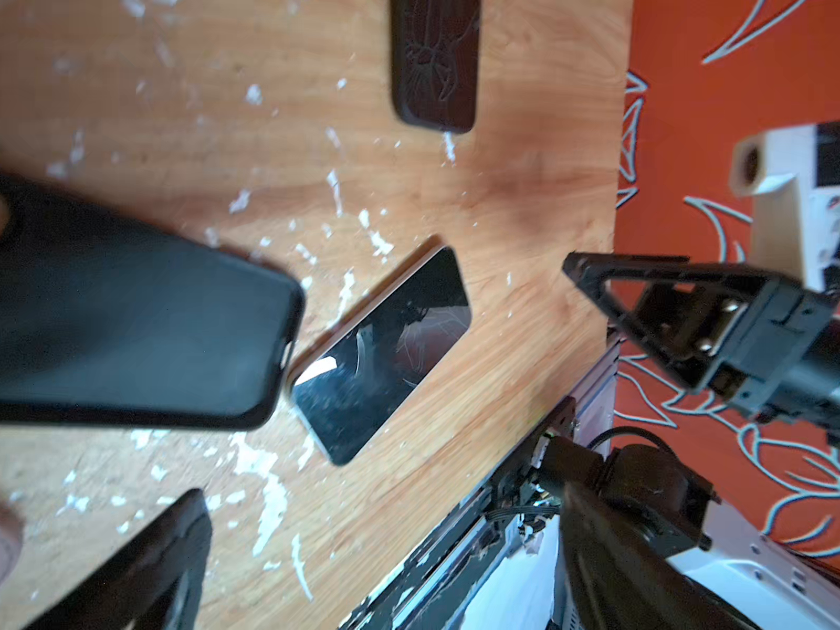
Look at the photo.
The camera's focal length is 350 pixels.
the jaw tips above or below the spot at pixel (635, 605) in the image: above
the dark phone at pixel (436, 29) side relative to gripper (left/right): right
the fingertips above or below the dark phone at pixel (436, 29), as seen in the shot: below
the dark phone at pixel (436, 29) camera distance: 0.214 m
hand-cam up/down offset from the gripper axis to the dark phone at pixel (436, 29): 0.130 m up
